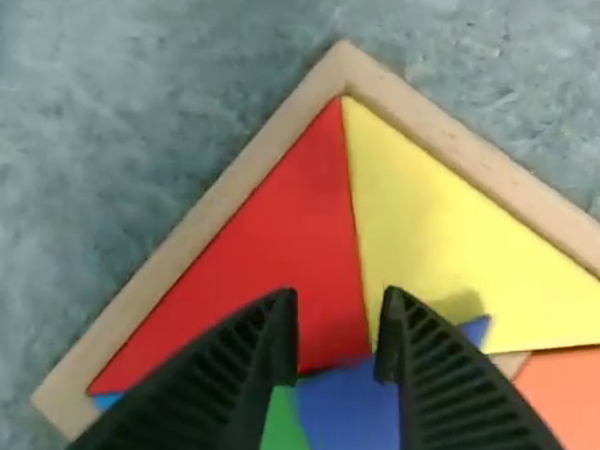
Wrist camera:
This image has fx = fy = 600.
Q1. Where along the depth axis is pixel 452,380, counting from the camera, in cm?
A1. 9.7

Q2. Need depth of pixel 164,245 from the camera. In cm, please.
A2. 16.0

Q3. Roughly how far is the square wooden tray at pixel 478,170 from the large red triangle at pixel 281,261 in the actual scene, in cm?
A3. 5.7

Q4. What's the camera-distance offset of pixel 207,158 beyond the dark-blue triangle at pixel 346,420, in cm?
A4. 2.3

